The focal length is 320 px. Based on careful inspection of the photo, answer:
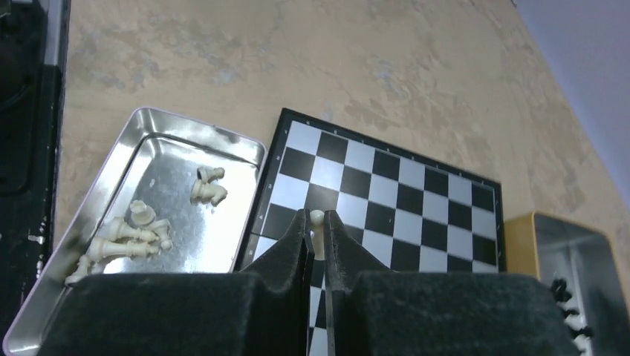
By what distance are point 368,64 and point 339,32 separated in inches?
2.41

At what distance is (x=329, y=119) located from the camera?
37.6 centimetres

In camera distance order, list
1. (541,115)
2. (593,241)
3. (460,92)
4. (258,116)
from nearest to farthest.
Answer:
(258,116)
(593,241)
(460,92)
(541,115)

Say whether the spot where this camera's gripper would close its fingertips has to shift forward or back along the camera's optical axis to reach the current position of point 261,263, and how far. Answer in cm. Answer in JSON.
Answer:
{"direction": "back", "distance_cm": 6.5}

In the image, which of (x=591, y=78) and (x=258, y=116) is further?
(x=591, y=78)

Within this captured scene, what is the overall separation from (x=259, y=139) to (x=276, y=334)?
30.4 cm

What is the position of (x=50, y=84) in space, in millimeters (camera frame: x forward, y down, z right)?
(296, -92, -252)

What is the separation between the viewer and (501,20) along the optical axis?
575mm

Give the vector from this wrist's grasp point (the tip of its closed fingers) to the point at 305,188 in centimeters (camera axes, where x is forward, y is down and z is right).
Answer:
(16.6, -1.0, -1.3)

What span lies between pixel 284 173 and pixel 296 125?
5.8 cm

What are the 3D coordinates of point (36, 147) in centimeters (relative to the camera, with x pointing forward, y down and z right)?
(27.2, -3.1, -24.3)

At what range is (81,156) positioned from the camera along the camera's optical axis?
11.15 inches

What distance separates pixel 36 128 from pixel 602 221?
67.1 cm

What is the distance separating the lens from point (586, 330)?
13.36 inches

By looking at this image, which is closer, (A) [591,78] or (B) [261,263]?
(B) [261,263]

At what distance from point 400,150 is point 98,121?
12.07 inches

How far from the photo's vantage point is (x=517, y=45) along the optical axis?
558 mm

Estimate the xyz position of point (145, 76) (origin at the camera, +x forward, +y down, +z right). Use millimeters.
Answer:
(331, -111, -181)

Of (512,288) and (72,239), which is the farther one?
(72,239)

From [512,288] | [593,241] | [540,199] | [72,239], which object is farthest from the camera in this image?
[540,199]

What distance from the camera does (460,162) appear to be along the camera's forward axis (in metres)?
0.411

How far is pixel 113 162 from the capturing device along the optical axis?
25.6cm

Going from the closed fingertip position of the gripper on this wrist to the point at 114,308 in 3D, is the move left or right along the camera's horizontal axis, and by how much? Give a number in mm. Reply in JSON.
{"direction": "left", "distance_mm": 19}

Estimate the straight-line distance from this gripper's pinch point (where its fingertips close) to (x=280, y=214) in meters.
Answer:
0.153

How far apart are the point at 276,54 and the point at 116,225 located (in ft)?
0.850

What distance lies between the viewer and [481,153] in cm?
42.8

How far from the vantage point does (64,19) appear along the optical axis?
32.8 cm
